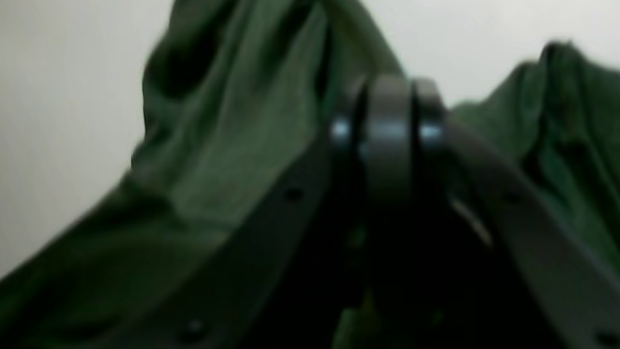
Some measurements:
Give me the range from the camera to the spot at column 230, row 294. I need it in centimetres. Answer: 6.9cm
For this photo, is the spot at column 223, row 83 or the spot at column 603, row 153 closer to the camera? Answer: the spot at column 603, row 153
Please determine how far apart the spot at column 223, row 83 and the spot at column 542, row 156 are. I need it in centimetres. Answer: 12.9cm
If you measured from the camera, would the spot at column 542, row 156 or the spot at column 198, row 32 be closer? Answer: the spot at column 542, row 156
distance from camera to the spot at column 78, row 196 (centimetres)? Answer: 31.5cm
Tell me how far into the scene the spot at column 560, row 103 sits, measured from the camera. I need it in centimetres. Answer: 14.6cm
